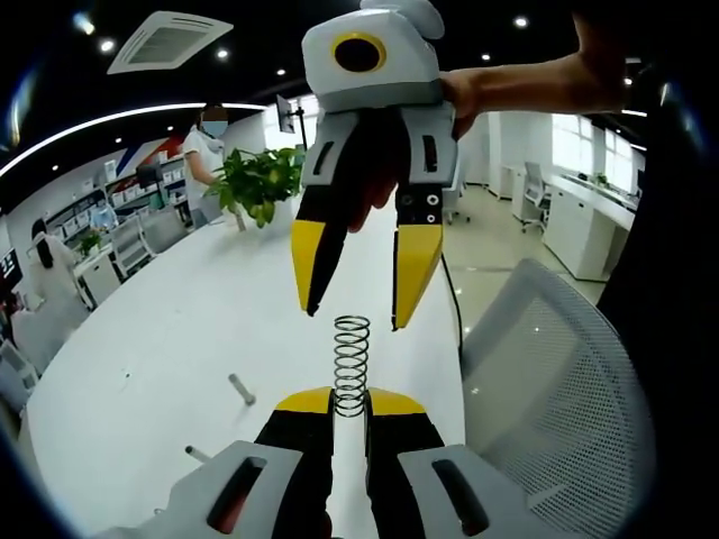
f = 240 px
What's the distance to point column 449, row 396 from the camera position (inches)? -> 10.0
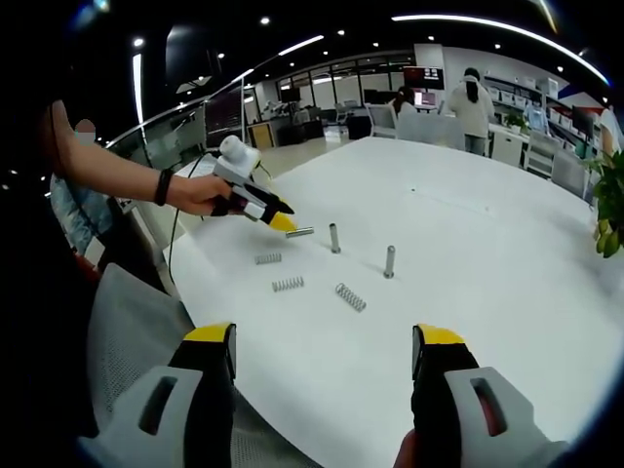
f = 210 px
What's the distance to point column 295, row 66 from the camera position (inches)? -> 178.5
